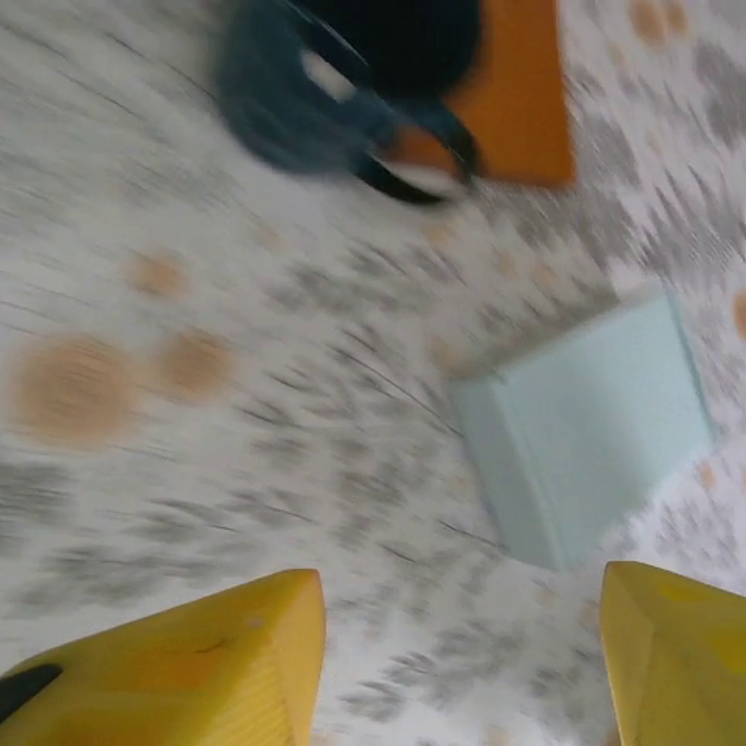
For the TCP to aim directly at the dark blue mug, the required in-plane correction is 0.044 m left and 0.072 m up.
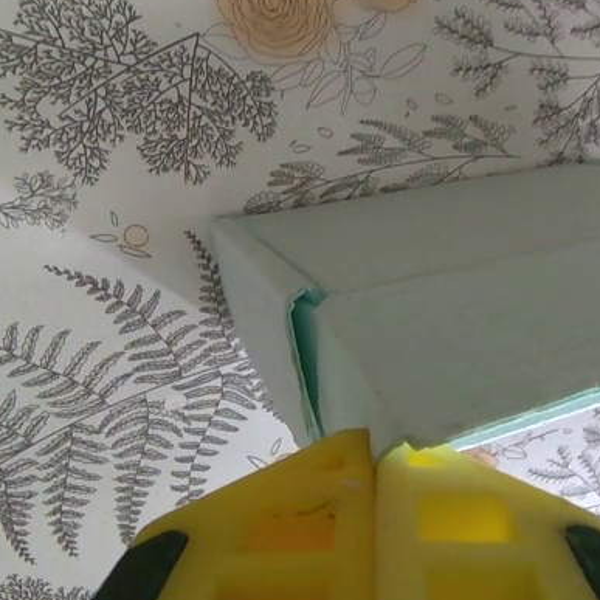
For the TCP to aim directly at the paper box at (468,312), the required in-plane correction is 0.018 m right and 0.008 m up.
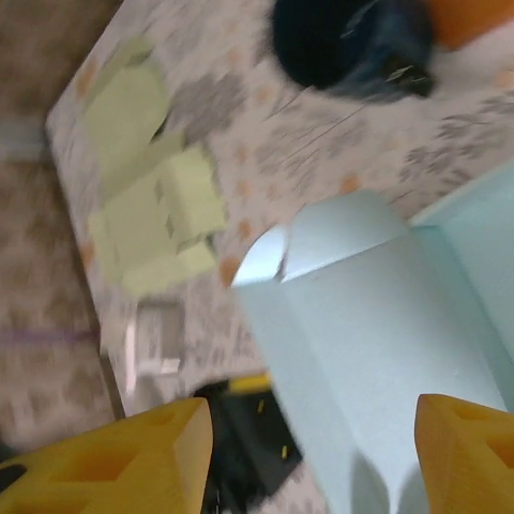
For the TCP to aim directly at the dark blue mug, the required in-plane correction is 0.033 m right and 0.082 m up.
